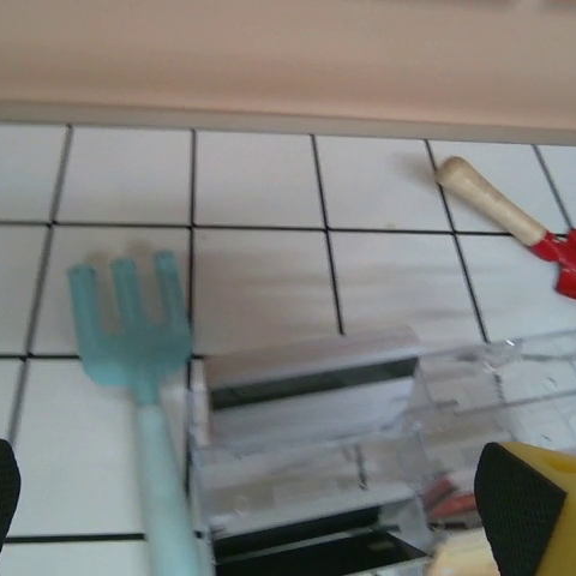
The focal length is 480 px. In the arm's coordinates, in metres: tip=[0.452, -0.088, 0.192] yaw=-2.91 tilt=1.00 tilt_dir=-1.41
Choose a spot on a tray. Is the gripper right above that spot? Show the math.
Tray: pixel (339, 408)
Spot straight below the gripper: (213, 515)
Gap right in the picture ≈ 0.048 m
Gap up in the picture ≈ 0.038 m
Picture right, in the arm's axes = (cos(yaw), sin(yaw)) = (cos(-2.91), sin(-2.91)) = (-0.973, -0.230)
Picture up, in the arm's axes = (-sin(yaw), cos(yaw)) = (0.230, -0.973)
Move = gap right · picture right + gap up · picture up = 0.048 · (-0.973, -0.230) + 0.038 · (0.230, -0.973) = (-0.038, -0.048) m
Target = tip + move = (0.452, -0.088) + (-0.038, -0.048) = (0.414, -0.136) m
Distance to move = √((-0.038)² + (-0.048)²) = 0.061 m
Lined up (within 0.02 m)? 0.061 ≥ 0.02, so no
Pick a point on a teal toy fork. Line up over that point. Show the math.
Teal toy fork: pixel (135, 349)
Spot straight below the gripper: (213, 515)
Gap right in the picture ≈ -0.044 m
Gap up in the picture ≈ 0.091 m
Picture right, in the arm's axes = (cos(yaw), sin(yaw)) = (cos(-2.91), sin(-2.91)) = (-0.973, -0.230)
Picture up, in the arm's axes = (-sin(yaw), cos(yaw)) = (0.230, -0.973)
Move = gap right · picture right + gap up · picture up = -0.044 · (-0.973, -0.230) + 0.091 · (0.230, -0.973) = (0.064, -0.078) m
Target = tip + move = (0.452, -0.088) + (0.064, -0.078) = (0.516, -0.166) m
Distance to move = √(0.064² + (-0.078)²) = 0.101 m
Lined up before moving (within 0.02 m)? 0.101 ≥ 0.02, so no
